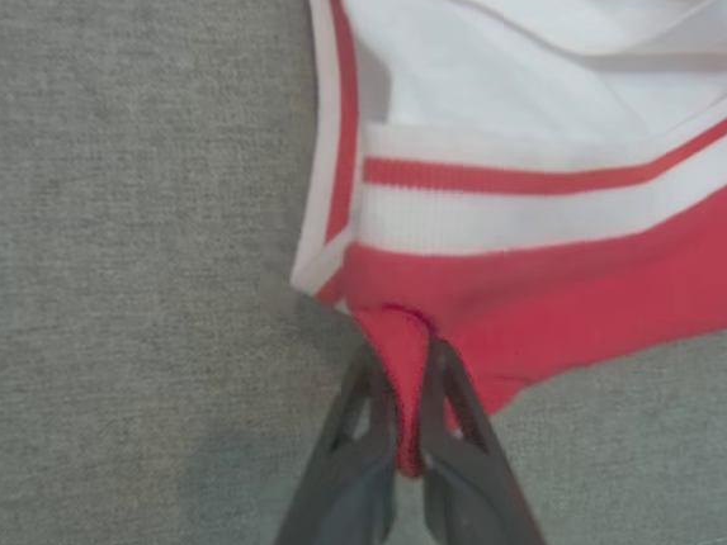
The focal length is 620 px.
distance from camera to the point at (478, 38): 12.8 centimetres.
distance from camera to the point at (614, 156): 12.1 centimetres.
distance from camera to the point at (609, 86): 13.3 centimetres.
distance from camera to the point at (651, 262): 14.5 centimetres.
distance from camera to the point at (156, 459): 13.5 centimetres.
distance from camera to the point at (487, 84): 12.0 centimetres.
